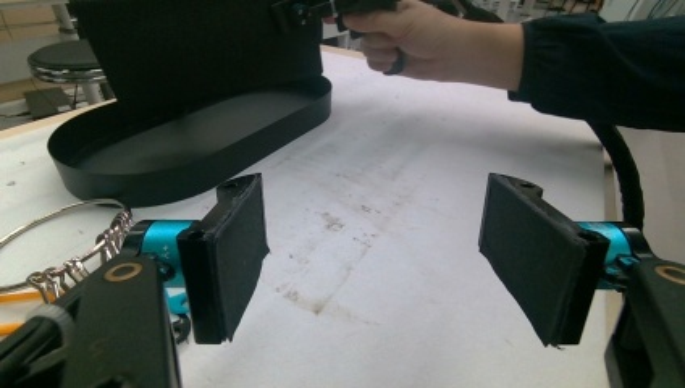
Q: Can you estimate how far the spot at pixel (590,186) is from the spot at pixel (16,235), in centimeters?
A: Close to 44.8 centimeters.
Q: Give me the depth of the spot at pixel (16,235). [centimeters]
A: About 23.2 centimeters from the camera.
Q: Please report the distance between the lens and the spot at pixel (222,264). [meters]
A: Estimated at 0.073 meters.
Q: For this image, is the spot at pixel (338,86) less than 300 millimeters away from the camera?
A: No.
